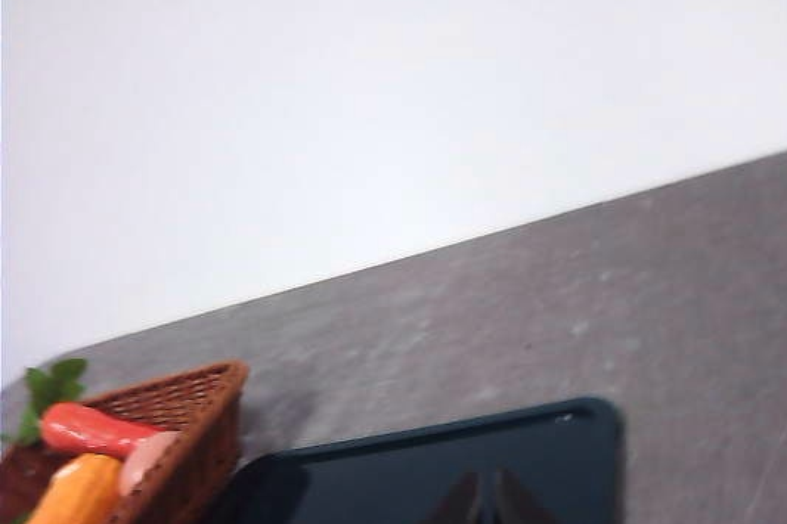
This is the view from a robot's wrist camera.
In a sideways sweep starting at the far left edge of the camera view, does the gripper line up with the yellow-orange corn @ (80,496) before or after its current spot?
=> before
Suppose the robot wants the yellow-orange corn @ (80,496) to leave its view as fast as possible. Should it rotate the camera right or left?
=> right
